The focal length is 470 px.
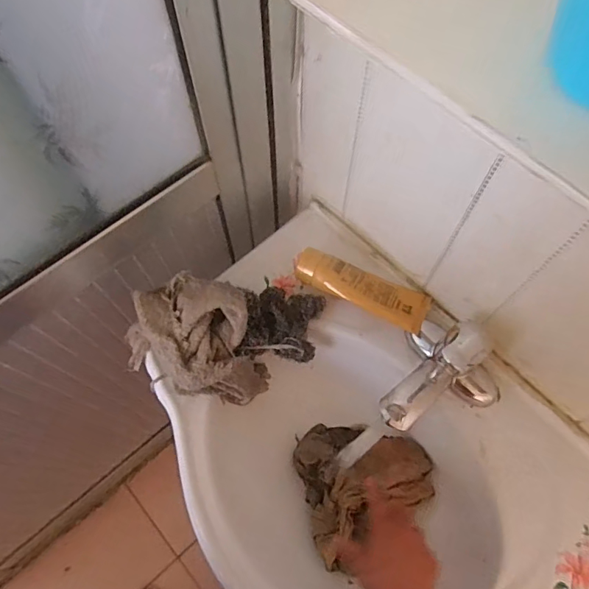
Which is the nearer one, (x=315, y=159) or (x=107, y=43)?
(x=107, y=43)

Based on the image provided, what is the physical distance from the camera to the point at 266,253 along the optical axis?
69.5cm

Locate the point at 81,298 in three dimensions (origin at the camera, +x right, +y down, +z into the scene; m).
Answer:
(-0.265, 0.005, 0.588)

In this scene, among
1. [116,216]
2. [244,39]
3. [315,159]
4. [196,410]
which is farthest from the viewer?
[315,159]

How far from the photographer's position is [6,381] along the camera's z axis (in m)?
0.615

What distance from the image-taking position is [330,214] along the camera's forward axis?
2.304ft

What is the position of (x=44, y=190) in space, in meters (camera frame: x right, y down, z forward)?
(-0.233, -0.097, 0.441)

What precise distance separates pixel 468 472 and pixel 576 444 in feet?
0.425

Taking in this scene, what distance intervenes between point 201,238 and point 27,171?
0.956ft

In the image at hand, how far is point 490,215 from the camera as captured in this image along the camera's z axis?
452 millimetres

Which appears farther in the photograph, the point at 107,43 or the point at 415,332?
the point at 415,332

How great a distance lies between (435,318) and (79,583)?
117.9cm

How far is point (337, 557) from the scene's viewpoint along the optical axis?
1.817 feet

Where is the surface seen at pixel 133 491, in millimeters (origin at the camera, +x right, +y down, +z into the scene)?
(-426, 521, 1250)

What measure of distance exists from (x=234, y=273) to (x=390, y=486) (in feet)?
1.171

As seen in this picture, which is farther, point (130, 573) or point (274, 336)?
point (130, 573)

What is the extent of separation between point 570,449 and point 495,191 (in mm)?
342

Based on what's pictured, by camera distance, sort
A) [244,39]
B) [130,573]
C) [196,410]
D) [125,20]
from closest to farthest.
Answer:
[125,20]
[244,39]
[196,410]
[130,573]

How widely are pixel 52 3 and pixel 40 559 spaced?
4.293 ft

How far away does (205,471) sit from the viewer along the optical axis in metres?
0.558

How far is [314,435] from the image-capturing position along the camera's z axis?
682 mm

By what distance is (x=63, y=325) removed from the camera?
60.5 cm

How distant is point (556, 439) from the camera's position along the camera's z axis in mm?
567
